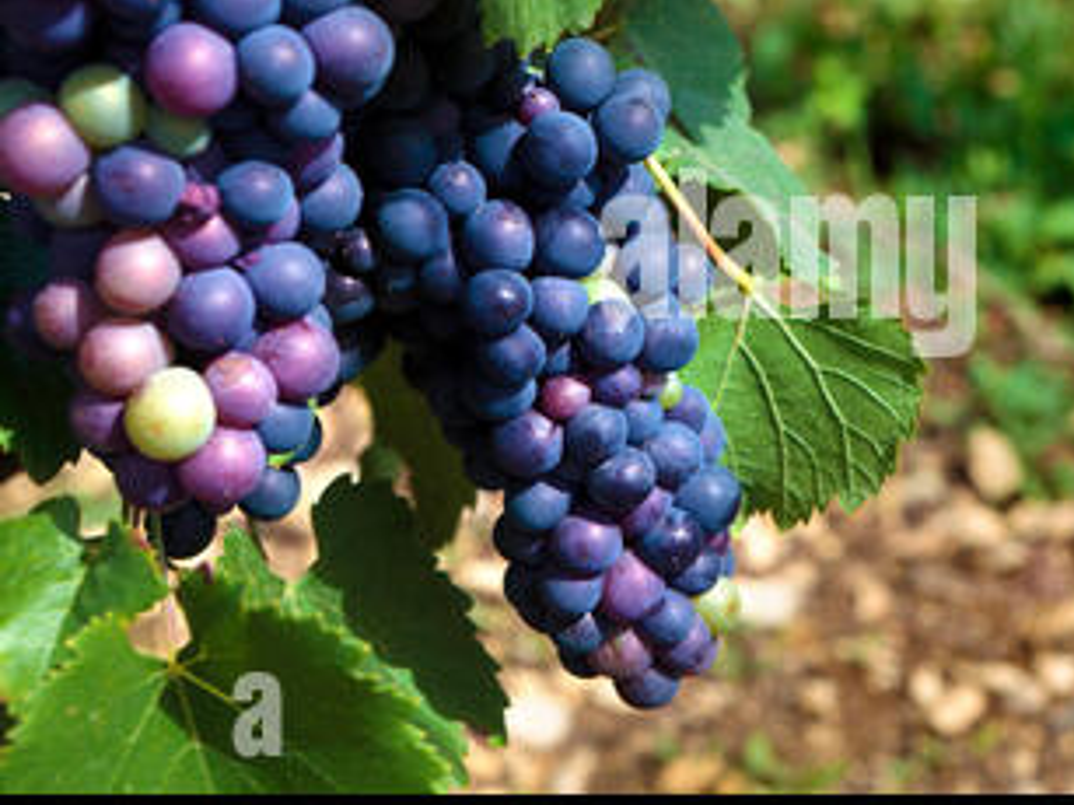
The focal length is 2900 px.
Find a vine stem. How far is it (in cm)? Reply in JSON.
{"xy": [701, 229], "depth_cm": 52.2}
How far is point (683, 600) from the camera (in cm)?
51.7
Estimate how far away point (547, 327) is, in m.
0.484
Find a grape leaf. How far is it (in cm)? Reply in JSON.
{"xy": [708, 96], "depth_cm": 55.4}
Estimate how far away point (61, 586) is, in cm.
48.9
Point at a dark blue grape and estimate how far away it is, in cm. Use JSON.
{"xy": [351, 54], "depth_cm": 44.4}
